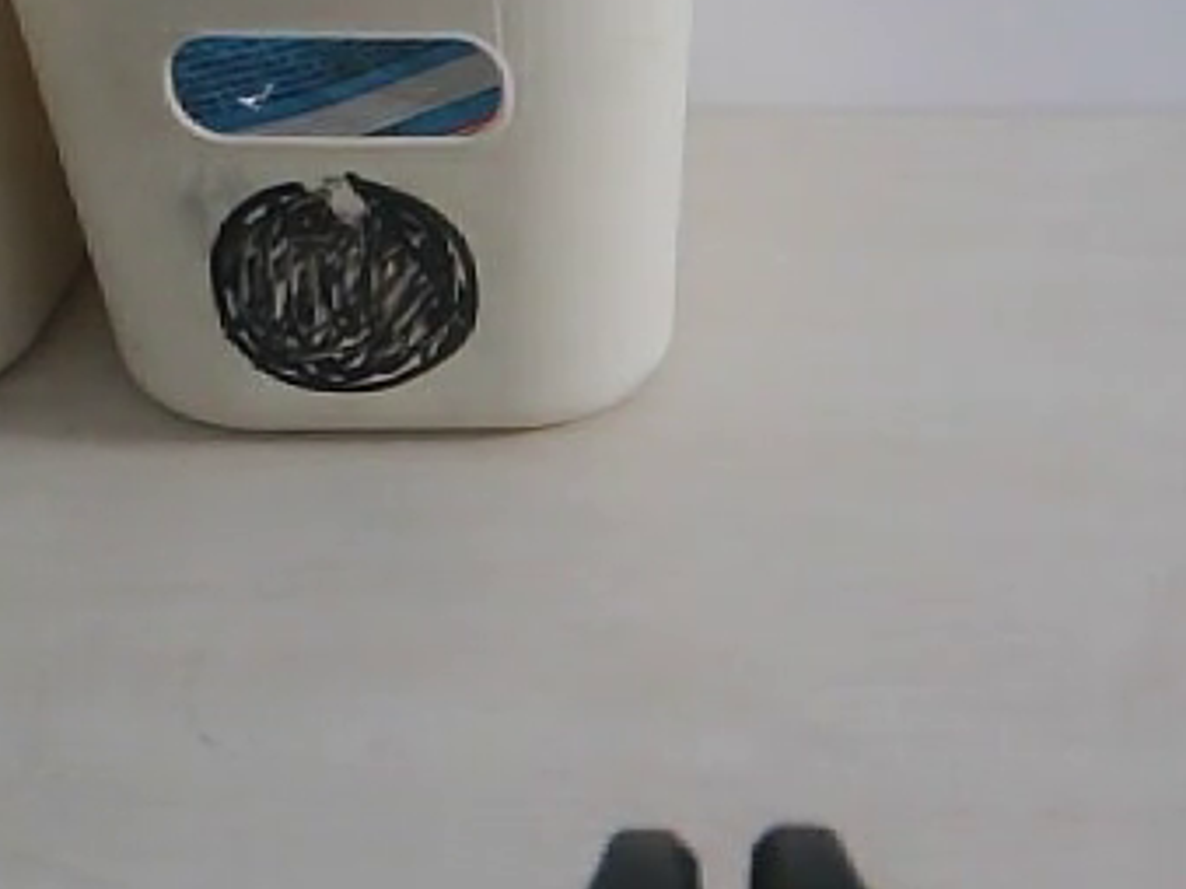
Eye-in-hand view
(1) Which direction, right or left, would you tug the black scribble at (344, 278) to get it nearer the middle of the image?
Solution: Right.
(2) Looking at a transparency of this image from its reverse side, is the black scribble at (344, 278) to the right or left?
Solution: Right.
